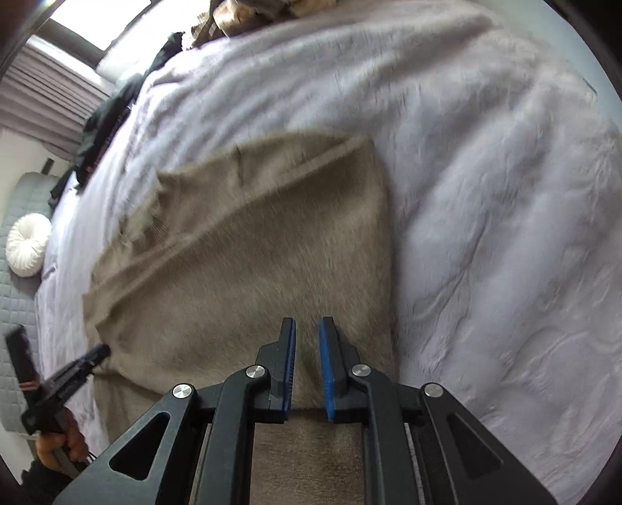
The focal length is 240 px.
- camera distance the point at column 183, row 296 minus the point at column 369, row 237: 0.05 m
- the point at column 504, row 325 to the point at column 131, row 161 dist: 0.55 m
- the point at column 162, row 358 distance from viewpoint: 0.18 m
- deeper of the point at column 504, row 325 and the point at column 229, row 289: the point at column 229, row 289
- camera depth of the point at column 410, row 333: 0.12 m
- the point at column 410, row 333 distance from the point at column 229, row 289: 0.12 m
